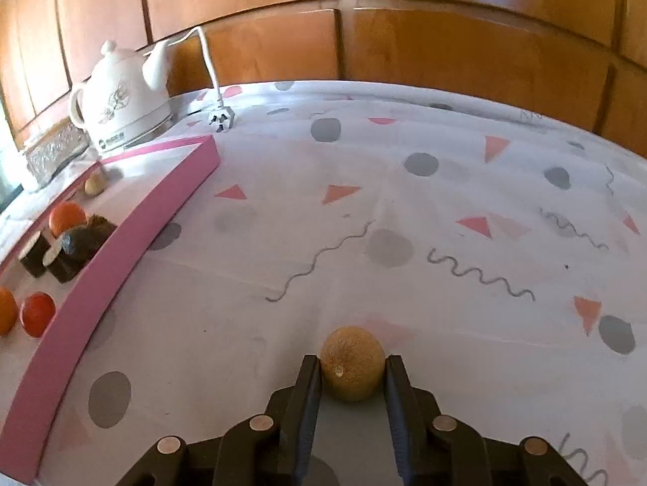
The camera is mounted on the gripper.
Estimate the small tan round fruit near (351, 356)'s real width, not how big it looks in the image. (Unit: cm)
2.4 centimetres.
